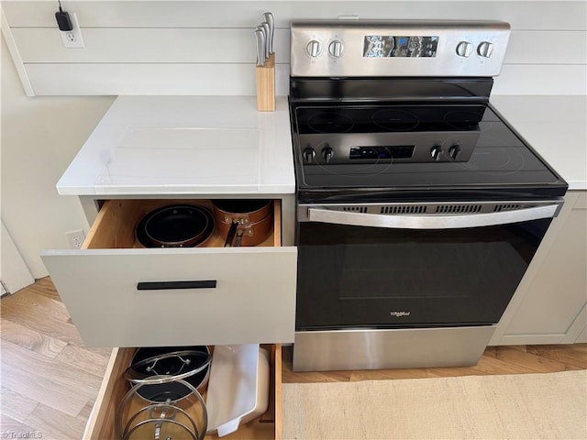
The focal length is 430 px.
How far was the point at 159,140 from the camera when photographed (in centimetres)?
119

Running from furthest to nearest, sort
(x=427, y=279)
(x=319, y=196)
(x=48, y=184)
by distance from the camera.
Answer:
(x=48, y=184) > (x=427, y=279) > (x=319, y=196)

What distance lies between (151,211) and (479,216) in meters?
0.94

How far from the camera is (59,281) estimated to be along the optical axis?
36.6 inches

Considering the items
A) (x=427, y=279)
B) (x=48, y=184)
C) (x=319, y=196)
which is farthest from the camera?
(x=48, y=184)

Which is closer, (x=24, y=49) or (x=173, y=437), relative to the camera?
(x=173, y=437)

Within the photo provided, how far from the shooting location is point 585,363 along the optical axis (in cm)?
163

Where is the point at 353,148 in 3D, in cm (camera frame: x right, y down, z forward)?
(17, -20, 119)

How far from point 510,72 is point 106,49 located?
132 cm

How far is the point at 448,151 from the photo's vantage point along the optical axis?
1.19 meters

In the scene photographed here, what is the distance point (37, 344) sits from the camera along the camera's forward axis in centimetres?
161

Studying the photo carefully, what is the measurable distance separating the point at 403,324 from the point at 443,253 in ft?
1.09

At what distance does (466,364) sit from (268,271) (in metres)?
1.02

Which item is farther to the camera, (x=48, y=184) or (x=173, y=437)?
(x=48, y=184)

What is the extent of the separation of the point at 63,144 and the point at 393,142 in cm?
114

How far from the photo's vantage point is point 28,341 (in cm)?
162

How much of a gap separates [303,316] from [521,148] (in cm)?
79

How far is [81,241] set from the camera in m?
1.78

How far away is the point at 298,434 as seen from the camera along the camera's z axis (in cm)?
139

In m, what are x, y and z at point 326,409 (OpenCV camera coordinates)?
(0.11, 0.64, 1.46)

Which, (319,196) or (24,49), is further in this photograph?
(24,49)

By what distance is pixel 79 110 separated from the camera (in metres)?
1.46

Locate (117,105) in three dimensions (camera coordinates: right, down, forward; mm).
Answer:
(-556, -362, 1364)
